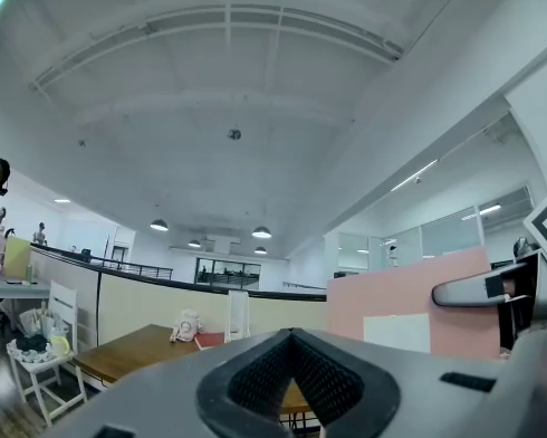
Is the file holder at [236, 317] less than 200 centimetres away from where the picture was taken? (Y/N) Y
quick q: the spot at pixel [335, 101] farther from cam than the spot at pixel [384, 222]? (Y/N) N
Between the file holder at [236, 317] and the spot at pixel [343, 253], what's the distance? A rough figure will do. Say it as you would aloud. Three hundred sixty-nine centimetres
